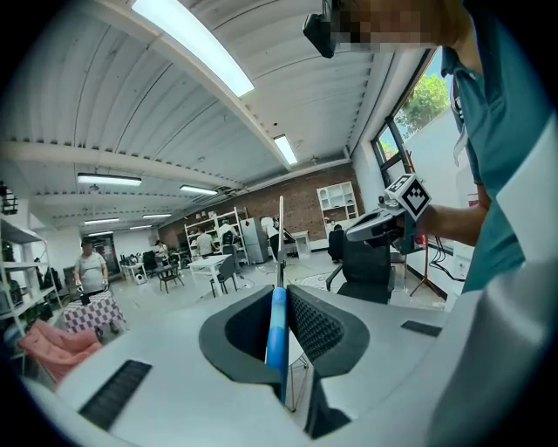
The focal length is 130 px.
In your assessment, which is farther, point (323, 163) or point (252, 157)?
point (323, 163)

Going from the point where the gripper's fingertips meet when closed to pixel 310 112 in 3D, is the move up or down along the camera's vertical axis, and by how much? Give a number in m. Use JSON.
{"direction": "up", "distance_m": 2.838}

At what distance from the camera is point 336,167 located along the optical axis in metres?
5.626

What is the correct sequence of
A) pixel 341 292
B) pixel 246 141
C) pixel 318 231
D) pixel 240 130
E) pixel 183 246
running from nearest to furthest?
pixel 341 292, pixel 240 130, pixel 246 141, pixel 318 231, pixel 183 246

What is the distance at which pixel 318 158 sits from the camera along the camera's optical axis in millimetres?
5770

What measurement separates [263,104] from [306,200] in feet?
14.931

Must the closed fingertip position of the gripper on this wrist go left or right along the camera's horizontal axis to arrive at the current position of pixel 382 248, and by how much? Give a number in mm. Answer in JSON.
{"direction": "right", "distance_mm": 1399}

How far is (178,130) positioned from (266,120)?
6.930 ft

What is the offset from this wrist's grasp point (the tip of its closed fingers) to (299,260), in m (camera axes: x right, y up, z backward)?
(0.870, -1.661, -5.492)

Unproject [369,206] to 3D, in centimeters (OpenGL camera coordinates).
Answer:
(373.7, 63.9, -482.6)

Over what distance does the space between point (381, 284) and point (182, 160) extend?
556.1cm

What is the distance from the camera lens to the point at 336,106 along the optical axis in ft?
8.270

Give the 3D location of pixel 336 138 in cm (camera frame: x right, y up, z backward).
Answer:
(213.9, 311.3, -417.6)

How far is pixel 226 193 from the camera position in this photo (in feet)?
22.079

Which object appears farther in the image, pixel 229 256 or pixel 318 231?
pixel 318 231

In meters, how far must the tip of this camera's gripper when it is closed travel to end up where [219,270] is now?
3.541

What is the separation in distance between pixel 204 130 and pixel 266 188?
440.0 centimetres

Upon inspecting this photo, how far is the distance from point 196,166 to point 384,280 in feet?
18.868

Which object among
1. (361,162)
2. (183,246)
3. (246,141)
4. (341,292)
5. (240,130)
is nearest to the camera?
(341,292)

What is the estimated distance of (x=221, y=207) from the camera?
7771mm

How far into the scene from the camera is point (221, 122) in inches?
95.89

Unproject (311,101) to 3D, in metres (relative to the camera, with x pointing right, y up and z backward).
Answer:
(0.737, 2.761, -2.340)

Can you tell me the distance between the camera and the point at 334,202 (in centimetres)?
550.4

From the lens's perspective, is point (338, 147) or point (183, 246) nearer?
point (338, 147)

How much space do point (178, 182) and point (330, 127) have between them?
19.769 feet

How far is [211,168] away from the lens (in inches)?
176.76

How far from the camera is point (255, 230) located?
6.085 metres
